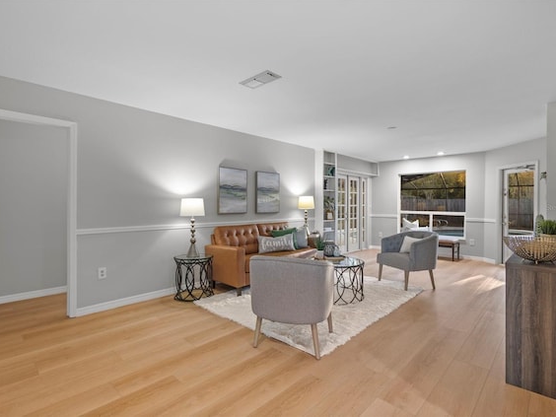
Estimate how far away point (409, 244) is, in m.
4.617
